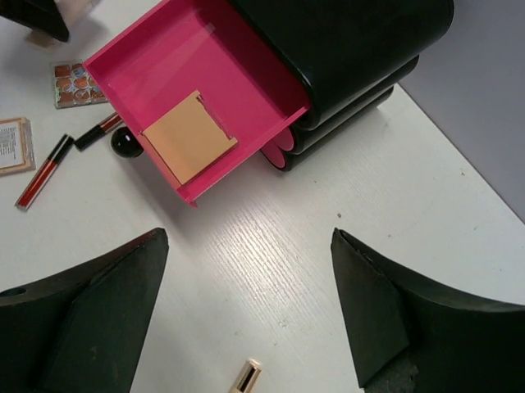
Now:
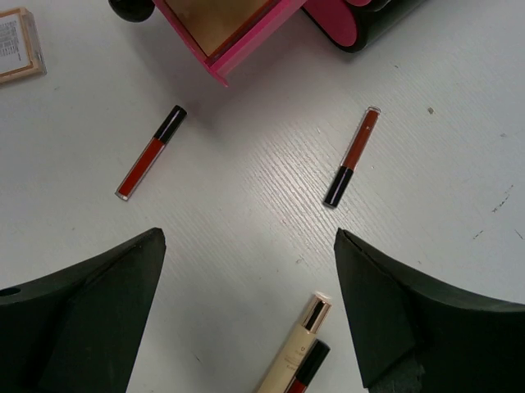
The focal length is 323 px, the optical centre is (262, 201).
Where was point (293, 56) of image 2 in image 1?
[239, 169]
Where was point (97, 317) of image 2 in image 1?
on the gripper
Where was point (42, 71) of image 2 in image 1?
[32, 168]
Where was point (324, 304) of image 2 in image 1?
[255, 370]
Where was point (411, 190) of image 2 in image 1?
[325, 276]
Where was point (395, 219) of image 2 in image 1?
[313, 298]
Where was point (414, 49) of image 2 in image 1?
[328, 170]
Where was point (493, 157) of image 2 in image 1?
[383, 252]
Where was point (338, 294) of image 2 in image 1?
[267, 360]
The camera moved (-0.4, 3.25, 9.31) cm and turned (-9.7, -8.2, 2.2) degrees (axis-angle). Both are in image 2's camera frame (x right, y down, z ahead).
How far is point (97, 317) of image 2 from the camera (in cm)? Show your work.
Same point in image 1: it moves with the camera, so can't triangulate
Depth ≈ 9.0 cm
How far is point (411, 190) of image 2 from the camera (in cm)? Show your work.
Same point in image 1: (325, 276)
Lens distortion: small
Corrected for the turn = (325, 276) rotated by (9.7, 8.2, -2.2) degrees = (374, 218)
Shift in x = 374 - 411 = -37 px
Pixels from centre = 374 - 262 = 112 px
Depth = (focal length * move right - pixels from centre * move ahead) / shift = (323 * (-0.4) - 112 * 9.31) / (-37) = (-129.2 - 1042.72) / (-37) = -1171.92 / (-37) = 31.7 cm
